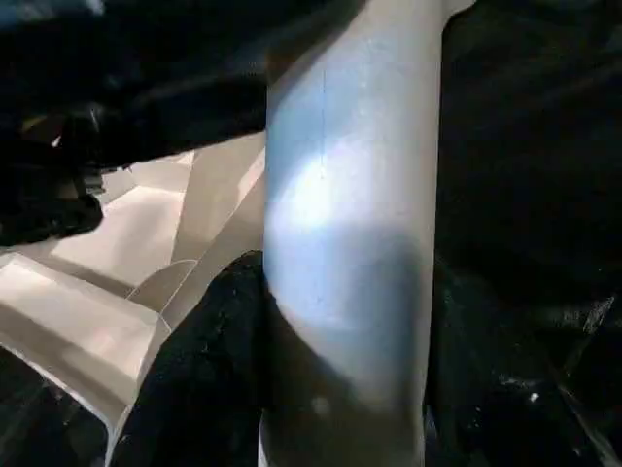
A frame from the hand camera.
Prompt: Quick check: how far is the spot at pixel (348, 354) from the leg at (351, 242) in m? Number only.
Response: 0.022

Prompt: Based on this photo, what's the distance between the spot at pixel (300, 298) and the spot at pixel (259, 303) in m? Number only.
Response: 0.011

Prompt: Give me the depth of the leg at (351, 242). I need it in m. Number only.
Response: 0.074

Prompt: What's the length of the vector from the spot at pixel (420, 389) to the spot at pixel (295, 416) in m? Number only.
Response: 0.027

